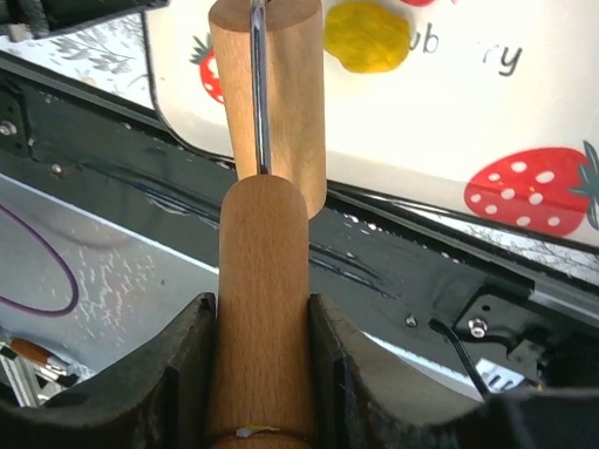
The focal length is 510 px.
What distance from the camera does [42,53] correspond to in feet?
1.290

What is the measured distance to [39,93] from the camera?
41.9cm

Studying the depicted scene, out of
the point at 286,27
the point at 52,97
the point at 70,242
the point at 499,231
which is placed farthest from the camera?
the point at 70,242

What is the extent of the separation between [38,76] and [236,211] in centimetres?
35.3

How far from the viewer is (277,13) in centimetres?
17.3

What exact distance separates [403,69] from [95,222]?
0.342m

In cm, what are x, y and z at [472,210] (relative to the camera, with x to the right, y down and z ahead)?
(11.5, -0.9, 34.8)

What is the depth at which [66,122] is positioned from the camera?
43.0cm

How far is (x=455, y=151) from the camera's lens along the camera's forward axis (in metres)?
0.329

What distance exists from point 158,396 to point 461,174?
29.8 centimetres

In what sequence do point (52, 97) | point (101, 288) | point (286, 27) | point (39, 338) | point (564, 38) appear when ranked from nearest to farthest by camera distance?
point (286, 27), point (564, 38), point (52, 97), point (101, 288), point (39, 338)

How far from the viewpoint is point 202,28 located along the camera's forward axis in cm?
33.5

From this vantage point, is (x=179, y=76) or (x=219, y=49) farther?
(x=179, y=76)

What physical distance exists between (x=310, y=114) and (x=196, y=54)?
186mm

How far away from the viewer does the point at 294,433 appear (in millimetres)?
111

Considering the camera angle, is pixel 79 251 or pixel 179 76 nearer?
pixel 179 76

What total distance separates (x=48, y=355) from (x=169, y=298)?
323mm

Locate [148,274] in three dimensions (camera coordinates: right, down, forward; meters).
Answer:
(-0.161, 0.053, 0.525)

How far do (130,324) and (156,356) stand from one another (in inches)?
21.69

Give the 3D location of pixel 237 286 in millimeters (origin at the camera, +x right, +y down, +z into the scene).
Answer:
(-17, 17, 136)

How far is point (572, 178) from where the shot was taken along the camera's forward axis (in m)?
0.314

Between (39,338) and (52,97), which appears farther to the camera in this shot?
(39,338)

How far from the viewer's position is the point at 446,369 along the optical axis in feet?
1.499
